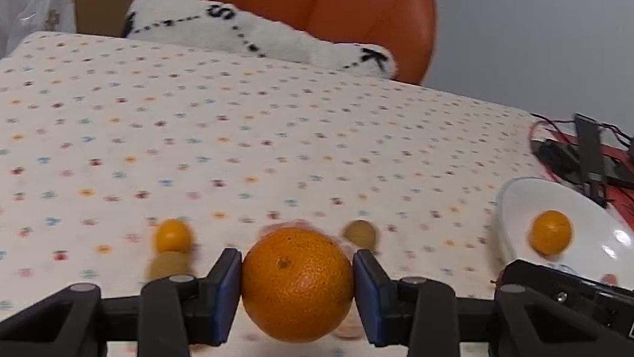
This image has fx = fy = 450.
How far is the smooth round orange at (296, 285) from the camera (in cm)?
14.5
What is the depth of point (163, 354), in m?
0.071
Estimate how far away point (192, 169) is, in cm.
31.8
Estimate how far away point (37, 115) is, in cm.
31.0
